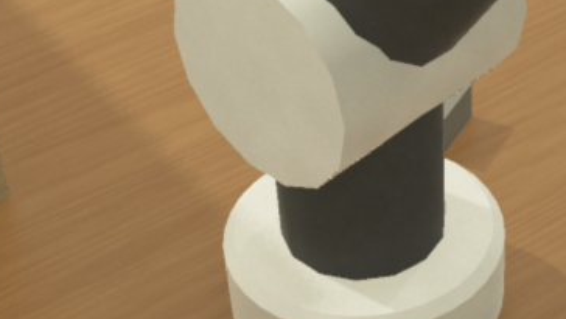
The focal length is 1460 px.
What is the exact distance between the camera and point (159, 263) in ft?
1.804

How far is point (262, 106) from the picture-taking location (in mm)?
438

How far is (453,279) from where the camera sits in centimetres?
48.0

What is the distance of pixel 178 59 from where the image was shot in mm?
652

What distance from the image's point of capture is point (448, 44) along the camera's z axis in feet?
1.375

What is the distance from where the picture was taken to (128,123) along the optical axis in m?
0.618

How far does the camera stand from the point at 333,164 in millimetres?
424

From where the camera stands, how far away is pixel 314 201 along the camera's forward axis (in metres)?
0.467
